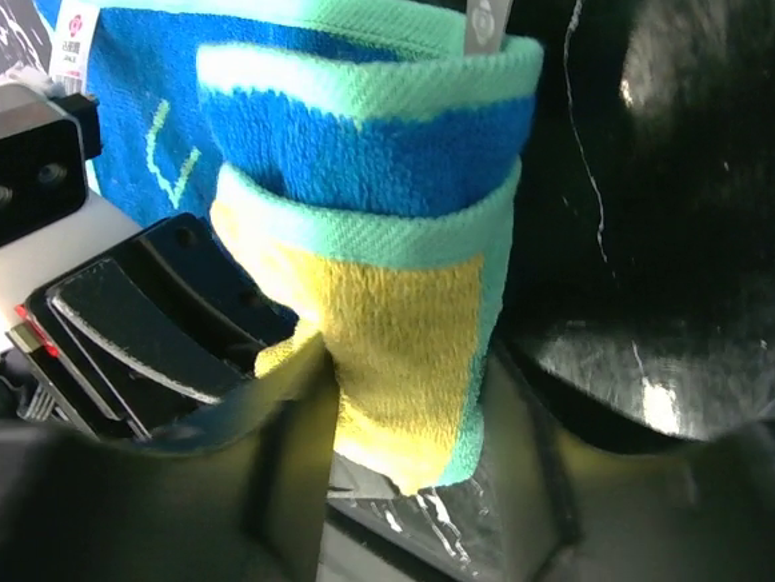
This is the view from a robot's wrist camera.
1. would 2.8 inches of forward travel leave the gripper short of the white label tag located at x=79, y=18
Yep
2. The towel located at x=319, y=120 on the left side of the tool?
Yep
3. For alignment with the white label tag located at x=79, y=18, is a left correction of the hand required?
Yep
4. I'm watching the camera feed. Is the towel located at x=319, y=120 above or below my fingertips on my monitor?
Above
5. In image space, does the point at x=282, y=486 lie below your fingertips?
Yep
